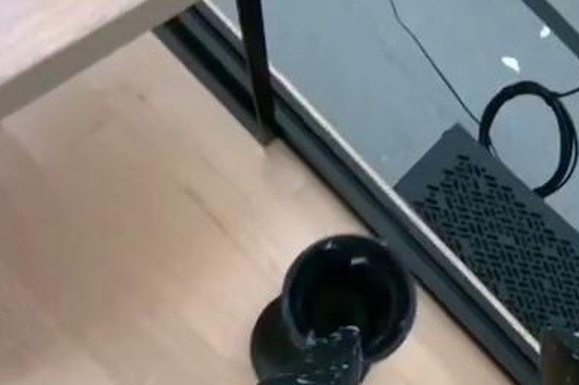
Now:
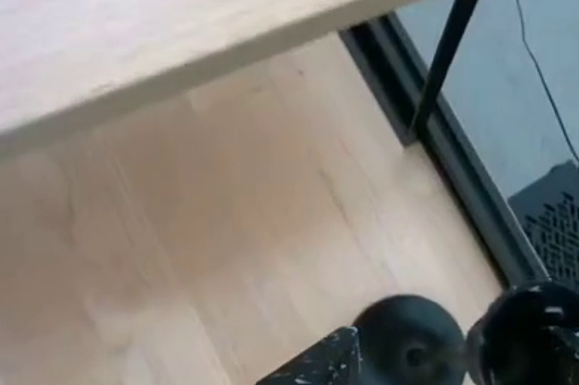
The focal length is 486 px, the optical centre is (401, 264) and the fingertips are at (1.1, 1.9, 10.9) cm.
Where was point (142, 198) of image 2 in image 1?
[2, 261]
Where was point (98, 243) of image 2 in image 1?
out of view
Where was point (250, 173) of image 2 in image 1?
[114, 209]
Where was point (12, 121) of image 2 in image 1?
out of view
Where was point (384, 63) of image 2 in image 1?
[210, 56]
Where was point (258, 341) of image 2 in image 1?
[165, 371]
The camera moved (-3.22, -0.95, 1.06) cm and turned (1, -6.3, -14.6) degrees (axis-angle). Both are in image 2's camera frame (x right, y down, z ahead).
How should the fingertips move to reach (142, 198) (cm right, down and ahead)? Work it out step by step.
In image 1: (2, 261)
Lens distortion: small
Without the rotation = (2, 261) rotated by (-1, 6.3, 14.6) degrees = (96, 183)
Disparity in x = 96 - 142 = -46 px
Pixels from centre = 96 - 401 = -305 px
Depth = (focal length · move right - pixels from centre · move ahead) / disparity = (486 · (-3.22) - (-305) · 1.06) / (-46) = (-1564.92 - (-323.3)) / (-46) = -1241.62 / (-46) = 27.0 cm
Right of the camera ≈ -14.6 cm
Down from the camera ≈ -3.7 cm
Offset = (right, down, depth) - fingertips = (-14.6, -3.7, 27.0) - (1.1, 1.9, 10.9) = (-15.7, -5.6, 16.1) cm
Between the fingers? no
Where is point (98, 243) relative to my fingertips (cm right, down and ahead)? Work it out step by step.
In image 1: out of view, so can't triangulate
Depth by eye ≈ 25.5 cm
Right of the camera ≈ -16.1 cm
Down from the camera ≈ -1.1 cm
Offset = (right, down, depth) - fingertips = (-16.1, -1.1, 25.5) - (1.1, 1.9, 10.9) = (-17.2, -3.0, 14.6) cm
Between the fingers? no
